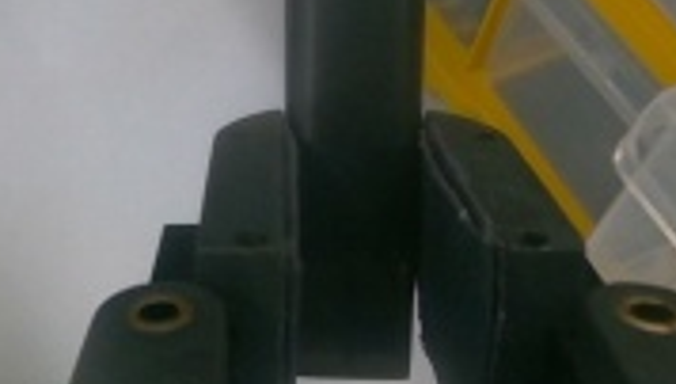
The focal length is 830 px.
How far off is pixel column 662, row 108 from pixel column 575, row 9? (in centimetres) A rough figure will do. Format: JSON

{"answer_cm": 15}

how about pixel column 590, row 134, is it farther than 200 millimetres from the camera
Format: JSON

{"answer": true}

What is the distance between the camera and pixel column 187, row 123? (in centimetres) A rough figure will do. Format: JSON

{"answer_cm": 36}

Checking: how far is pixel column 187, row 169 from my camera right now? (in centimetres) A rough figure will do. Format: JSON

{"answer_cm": 35}

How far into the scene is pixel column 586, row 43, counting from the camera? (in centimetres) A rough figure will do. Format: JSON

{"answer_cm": 28}

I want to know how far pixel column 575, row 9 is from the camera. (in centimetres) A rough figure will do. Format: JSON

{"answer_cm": 29}

